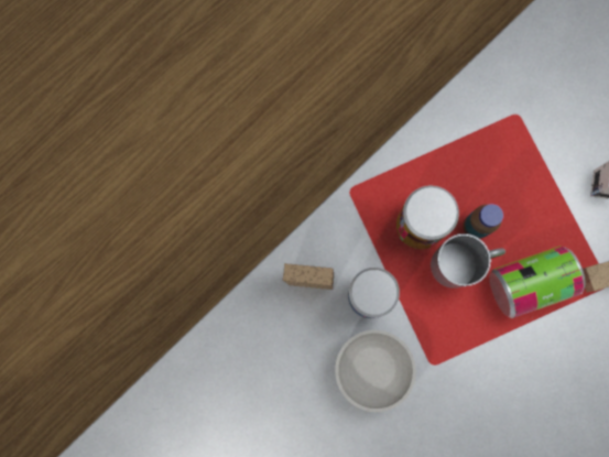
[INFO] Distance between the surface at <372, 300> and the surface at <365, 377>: 15.7 cm
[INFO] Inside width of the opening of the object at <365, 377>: 10.5 cm
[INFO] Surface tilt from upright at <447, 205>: 89 deg
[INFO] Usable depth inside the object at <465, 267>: 7.6 cm
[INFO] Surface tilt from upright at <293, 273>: 90 deg
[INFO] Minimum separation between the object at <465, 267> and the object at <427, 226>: 0.6 cm
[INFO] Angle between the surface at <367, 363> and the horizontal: 0 deg
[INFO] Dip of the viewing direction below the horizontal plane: 80 deg
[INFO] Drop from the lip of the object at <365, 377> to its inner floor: 3.7 cm
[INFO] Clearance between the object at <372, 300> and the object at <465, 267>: 6.6 cm
